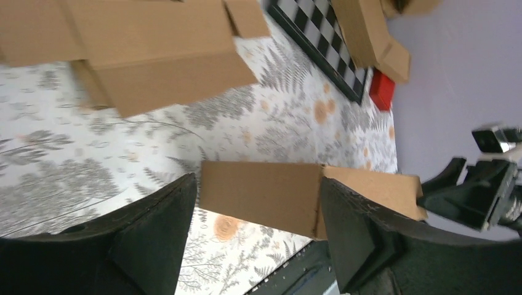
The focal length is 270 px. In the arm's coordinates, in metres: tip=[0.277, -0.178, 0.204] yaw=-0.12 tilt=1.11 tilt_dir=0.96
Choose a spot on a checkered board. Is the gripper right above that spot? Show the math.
Checkered board: pixel (305, 18)
Spot straight below the gripper: (138, 171)
Error right in the image ~ 0.261 m
Error up in the image ~ 0.260 m
Image right, in the arm's axes = (cos(yaw), sin(yaw)) = (cos(-0.12), sin(-0.12)) = (0.993, -0.120)
Image up, in the arm's axes = (-sin(yaw), cos(yaw)) = (0.120, 0.993)
Move = error right * image right + error up * image up = 0.261 * (0.993, -0.120) + 0.260 * (0.120, 0.993) = (0.290, 0.227) m
New position = tip + move = (0.277, -0.178) + (0.290, 0.227) = (0.567, 0.049) m
Length of the move = sqrt(0.290**2 + 0.227**2) = 0.368 m
Lined up (within 0.02 m)? 0.368 >= 0.02, so no
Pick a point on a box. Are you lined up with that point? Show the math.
Box: pixel (263, 193)
Spot straight below the gripper: (138, 171)
Error right in the image ~ 0.078 m
Error up in the image ~ -0.019 m
Image right, in the arm's axes = (cos(yaw), sin(yaw)) = (cos(-0.12), sin(-0.12)) = (0.993, -0.120)
Image up, in the arm's axes = (-sin(yaw), cos(yaw)) = (0.120, 0.993)
Move = error right * image right + error up * image up = 0.078 * (0.993, -0.120) + (-0.019) * (0.120, 0.993) = (0.075, -0.028) m
New position = tip + move = (0.277, -0.178) + (0.075, -0.028) = (0.352, -0.206) m
Length of the move = sqrt(0.075**2 + (-0.028)**2) = 0.080 m
Lined up (within 0.02 m)? 0.080 >= 0.02, so no
